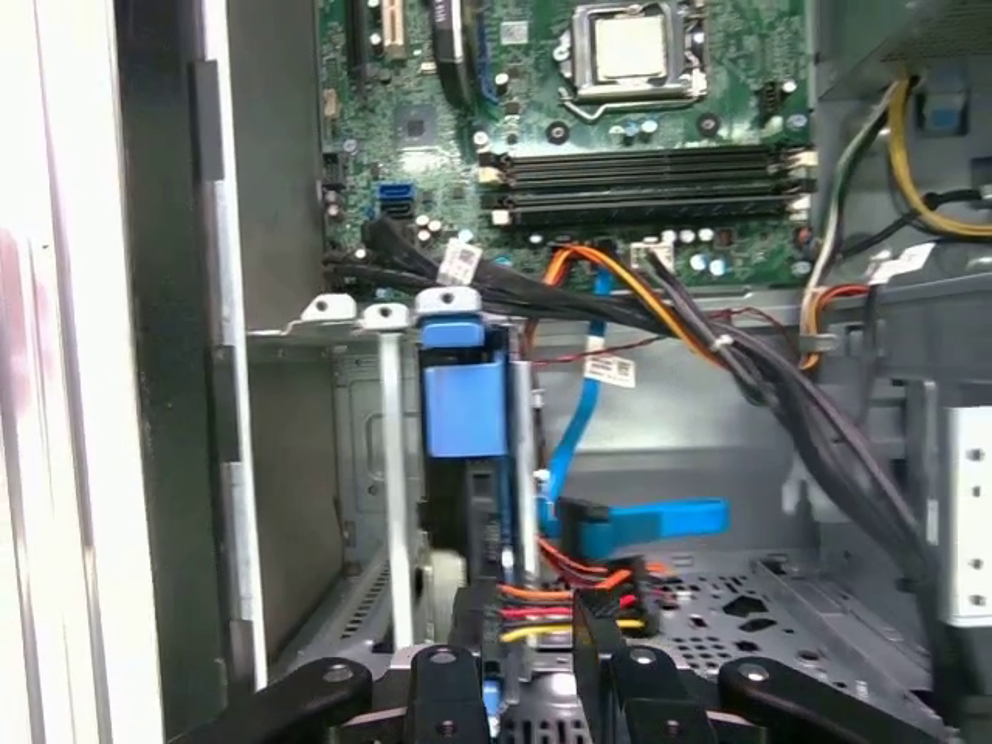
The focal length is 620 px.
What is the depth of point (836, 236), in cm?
30.0
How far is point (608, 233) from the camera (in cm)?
30.3
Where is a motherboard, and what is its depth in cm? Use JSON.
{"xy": [515, 127], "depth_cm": 30.9}
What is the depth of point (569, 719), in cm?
19.2
